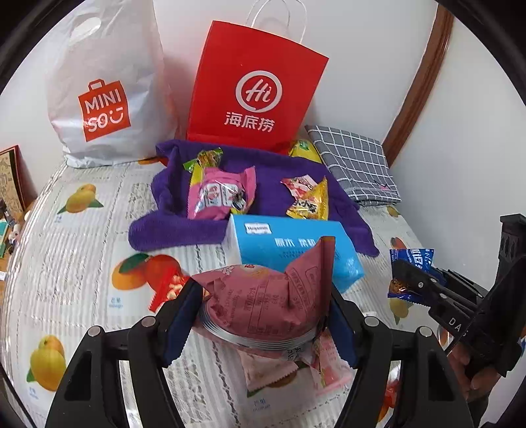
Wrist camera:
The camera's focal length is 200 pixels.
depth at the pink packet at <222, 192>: 23.3 cm
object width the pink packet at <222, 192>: 6.0 cm
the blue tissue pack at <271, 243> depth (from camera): 19.9 cm
